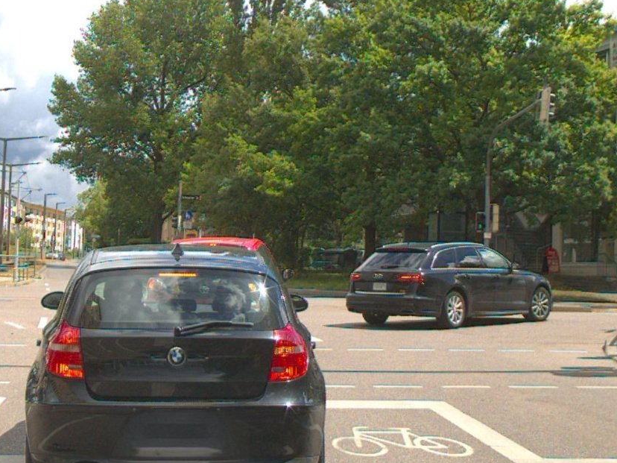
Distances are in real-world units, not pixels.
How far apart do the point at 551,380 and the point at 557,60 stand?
2957 cm

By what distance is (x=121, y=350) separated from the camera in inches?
244

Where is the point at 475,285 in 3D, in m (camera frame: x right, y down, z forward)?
(2.95, 0.92, 21.75)

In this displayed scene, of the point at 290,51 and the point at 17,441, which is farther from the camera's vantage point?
the point at 290,51

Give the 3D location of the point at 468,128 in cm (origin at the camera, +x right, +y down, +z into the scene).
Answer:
(543, -337, 4198)

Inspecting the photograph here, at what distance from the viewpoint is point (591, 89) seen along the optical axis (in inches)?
1808

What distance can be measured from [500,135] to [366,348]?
2534 cm

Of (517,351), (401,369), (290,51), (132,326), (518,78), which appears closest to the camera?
(132,326)

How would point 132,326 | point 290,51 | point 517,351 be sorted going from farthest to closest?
point 290,51 → point 517,351 → point 132,326

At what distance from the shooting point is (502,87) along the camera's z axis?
42213 millimetres

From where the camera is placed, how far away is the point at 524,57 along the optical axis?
42305 mm

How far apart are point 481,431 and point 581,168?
1293 inches

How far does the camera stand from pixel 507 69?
135ft

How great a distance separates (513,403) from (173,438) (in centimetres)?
569

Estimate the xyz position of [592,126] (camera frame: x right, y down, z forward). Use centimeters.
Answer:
(955, -339, 4197)

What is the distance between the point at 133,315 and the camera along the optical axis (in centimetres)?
670

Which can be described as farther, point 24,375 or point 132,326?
point 24,375

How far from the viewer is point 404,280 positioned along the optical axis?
20.9 m

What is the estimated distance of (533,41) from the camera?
41.8 m

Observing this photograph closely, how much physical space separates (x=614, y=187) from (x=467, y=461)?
3396cm

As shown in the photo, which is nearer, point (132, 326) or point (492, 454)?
point (132, 326)

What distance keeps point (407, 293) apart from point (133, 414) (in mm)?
15078

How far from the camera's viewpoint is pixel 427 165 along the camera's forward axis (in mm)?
42791
